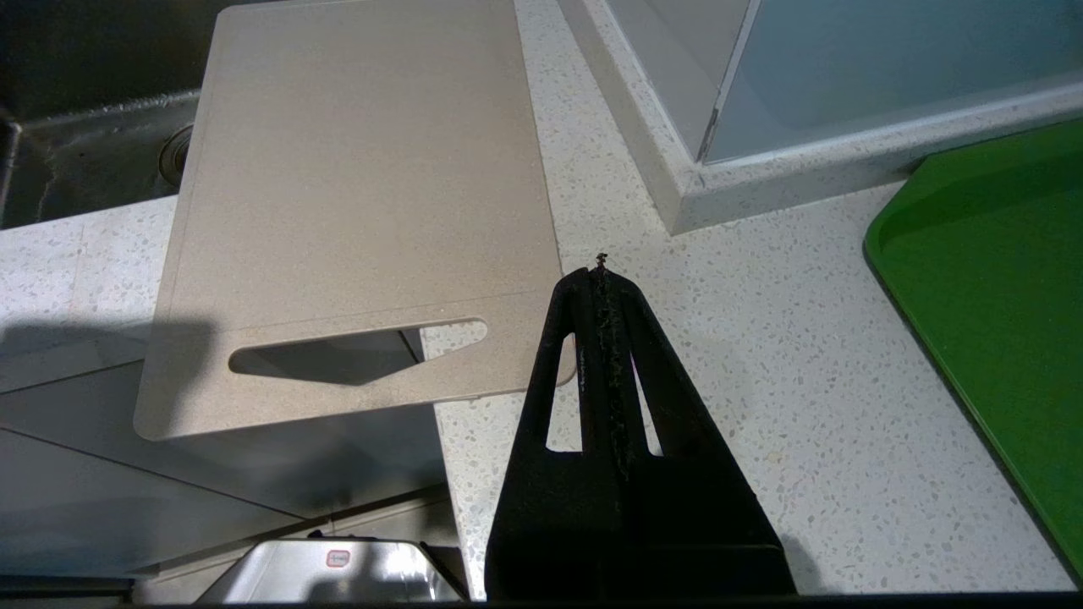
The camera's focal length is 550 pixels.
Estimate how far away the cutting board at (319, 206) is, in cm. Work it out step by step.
Physical size ≈ 24.8 cm
Edges: (174, 226), (543, 176)
Size in the image = sqrt((543 - 174)^2 + (226 - 176)^2) = 372 px
Distance from the camera = focal length * physical size / size in the image = 550 * 24.8 / 372 = 36.7 cm
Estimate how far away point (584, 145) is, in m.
0.390
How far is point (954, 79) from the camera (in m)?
0.313
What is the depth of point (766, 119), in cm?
30.1
